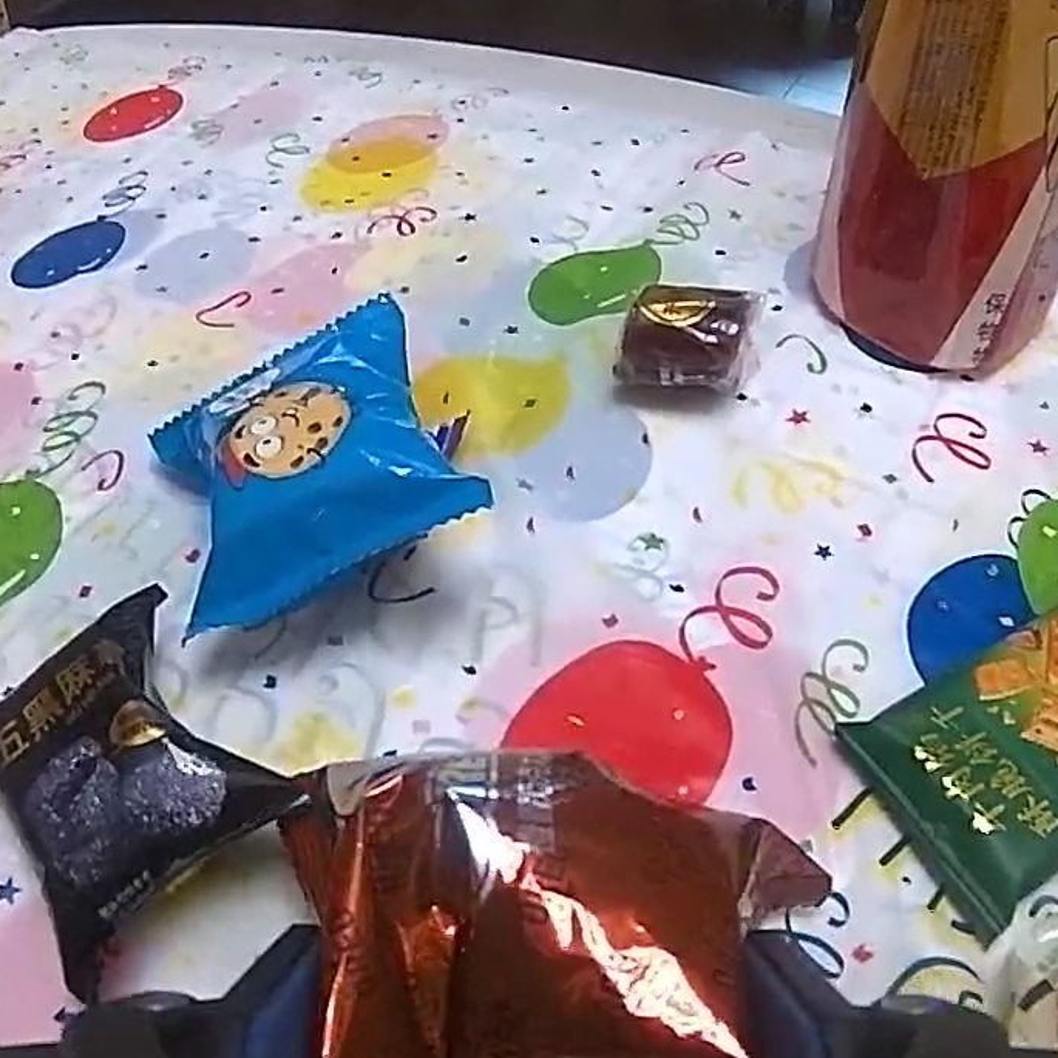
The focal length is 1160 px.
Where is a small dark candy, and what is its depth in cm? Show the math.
Position in the image: (686, 337)
Endpoints: (621, 335), (752, 343)
Size in pixels = sqrt((752 - 621)^2 + (343 - 335)^2) = 131 px
True size: about 3.2 cm
Distance = focal length * true size / size in pixels = 1160 * 3.2 / 131 = 28.3 cm
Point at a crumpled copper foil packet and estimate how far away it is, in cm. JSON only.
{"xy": [550, 916], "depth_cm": 13.5}
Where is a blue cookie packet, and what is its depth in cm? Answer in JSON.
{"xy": [318, 468], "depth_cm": 22.0}
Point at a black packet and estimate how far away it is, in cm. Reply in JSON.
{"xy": [118, 793], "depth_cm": 19.4}
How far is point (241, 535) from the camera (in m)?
0.222
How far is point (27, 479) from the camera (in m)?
0.278
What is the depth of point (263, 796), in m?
0.197
